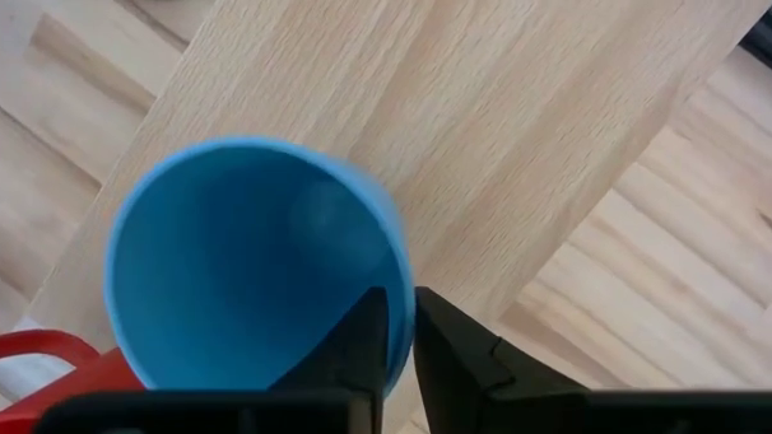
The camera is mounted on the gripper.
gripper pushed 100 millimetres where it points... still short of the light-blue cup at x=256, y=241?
no
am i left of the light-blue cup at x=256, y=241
no
